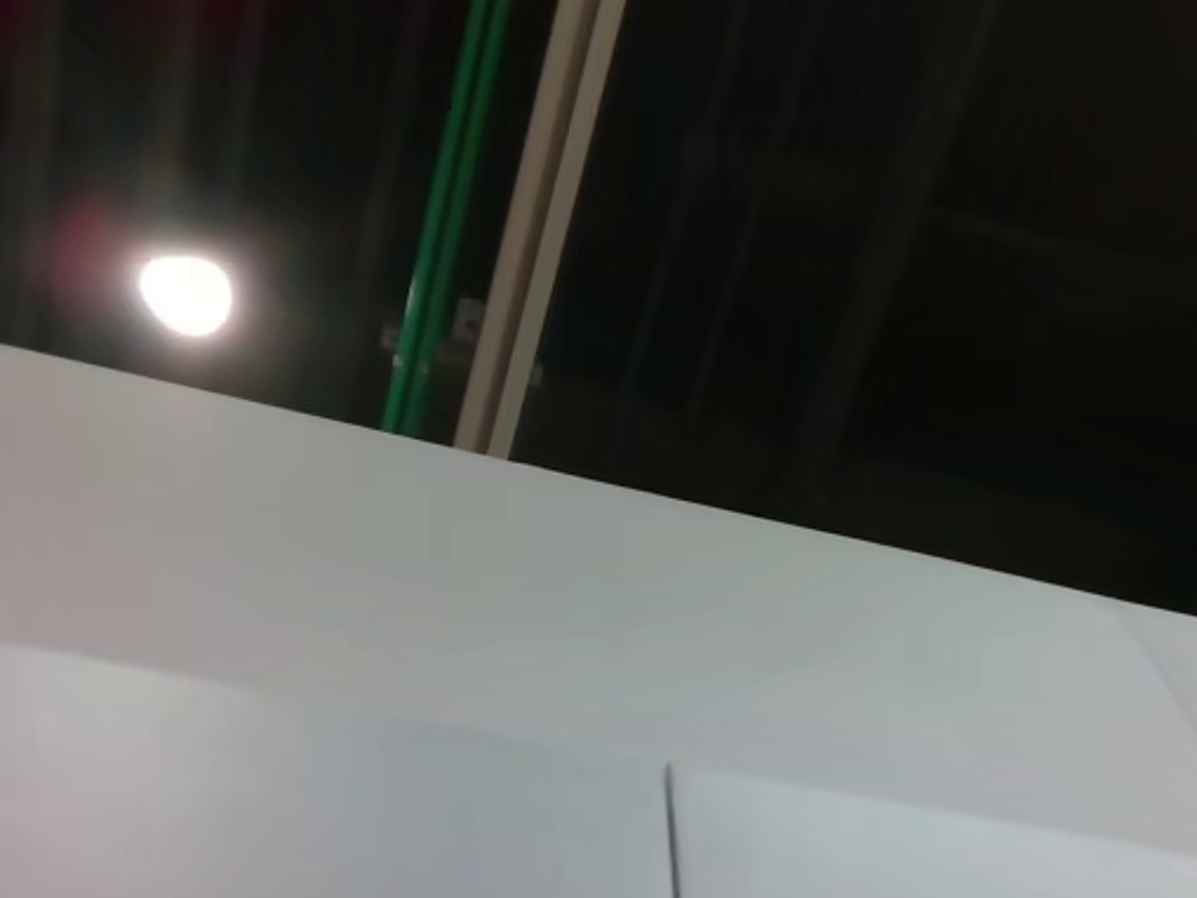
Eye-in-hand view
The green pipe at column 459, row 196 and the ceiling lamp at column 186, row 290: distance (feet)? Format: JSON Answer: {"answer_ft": 1.5}
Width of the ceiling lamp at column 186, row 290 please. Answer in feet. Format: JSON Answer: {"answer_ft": 0.5}
